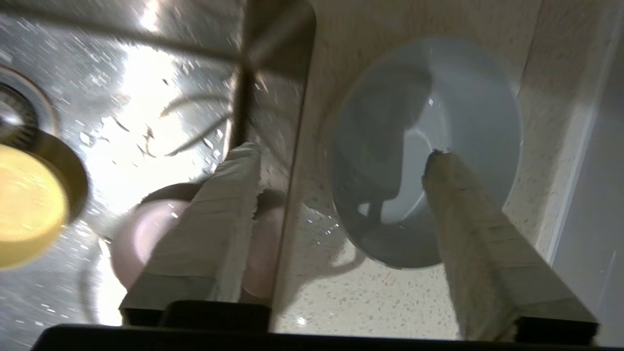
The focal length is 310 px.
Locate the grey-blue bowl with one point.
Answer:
[453, 98]

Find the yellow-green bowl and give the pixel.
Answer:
(24, 204)

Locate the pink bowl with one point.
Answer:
(139, 234)

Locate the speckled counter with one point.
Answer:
[371, 302]

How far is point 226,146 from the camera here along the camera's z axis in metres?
0.392
